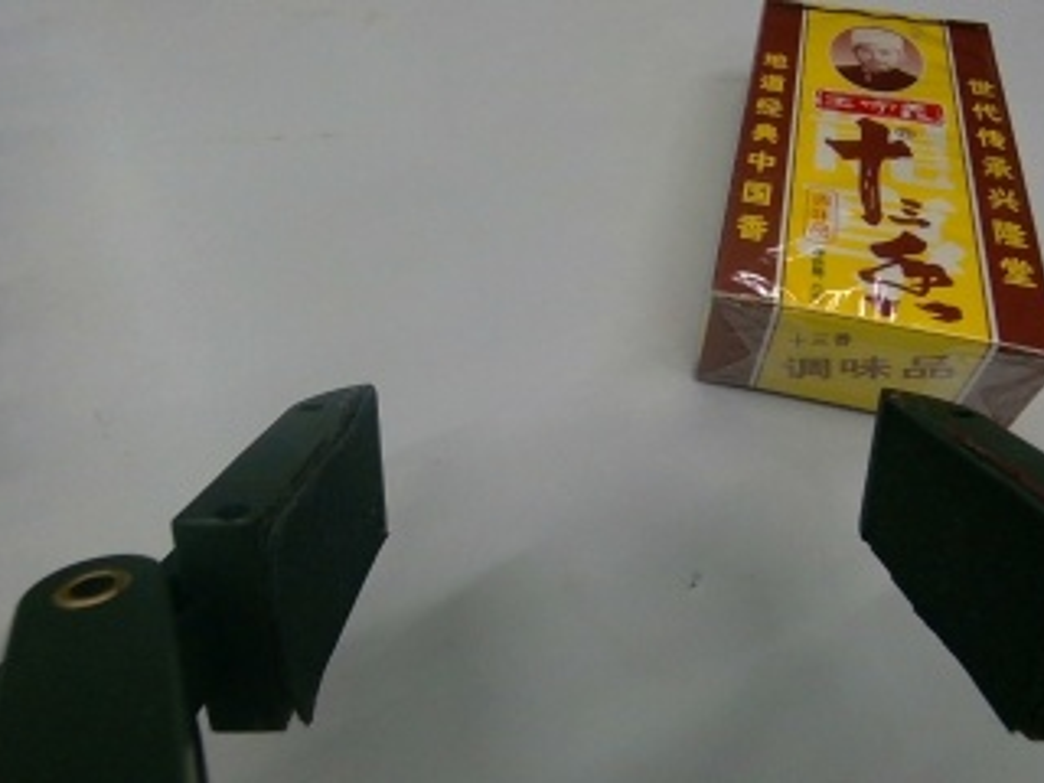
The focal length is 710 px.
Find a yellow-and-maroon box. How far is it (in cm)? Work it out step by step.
Location: (879, 278)
Opposite edges: (731, 182), (1036, 237)
Span in pixels = √((1036 − 731)² + (237 − 182)²) = 310 px
Actual span ≈ 5.7 cm
Depth = focal length × actual span / span in pixels = 710 × 5.7 / 310 = 13.1 cm
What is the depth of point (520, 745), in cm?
10.1
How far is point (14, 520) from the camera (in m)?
0.122
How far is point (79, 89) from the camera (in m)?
0.208
